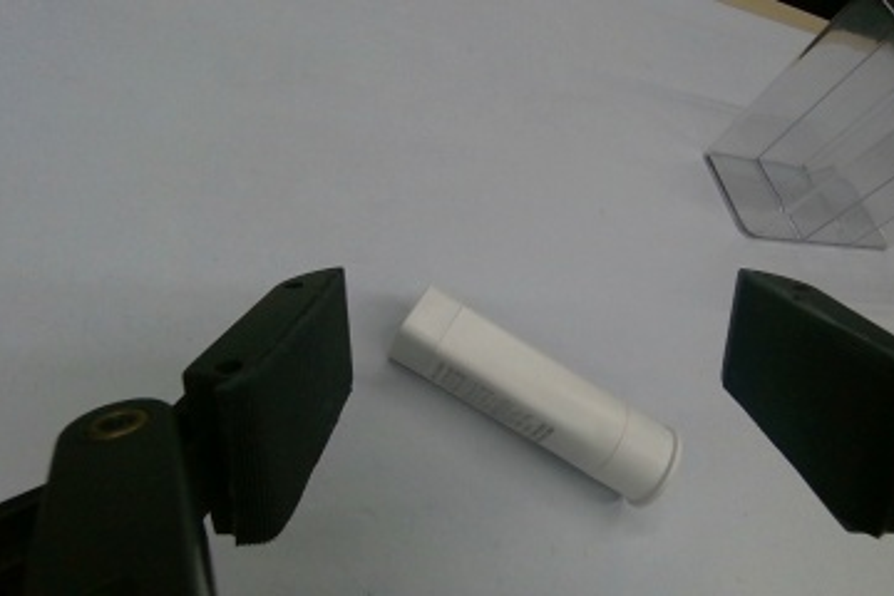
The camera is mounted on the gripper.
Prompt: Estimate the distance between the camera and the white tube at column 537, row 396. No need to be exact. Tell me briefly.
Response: It's roughly 16 cm from the lens.

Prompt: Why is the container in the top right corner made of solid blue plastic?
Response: It isn't blue or solid-looking; the container there is clear and see-through.

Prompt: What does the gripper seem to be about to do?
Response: Pick up an object

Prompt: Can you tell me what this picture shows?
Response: Two dark gripper fingers are open on either side of a small white object on a pale surface, with a clear container in the upper right corner.

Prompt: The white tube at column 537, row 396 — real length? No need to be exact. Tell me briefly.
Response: 9 cm end to end.

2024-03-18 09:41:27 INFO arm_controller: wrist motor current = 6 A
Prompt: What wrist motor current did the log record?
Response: 6 A

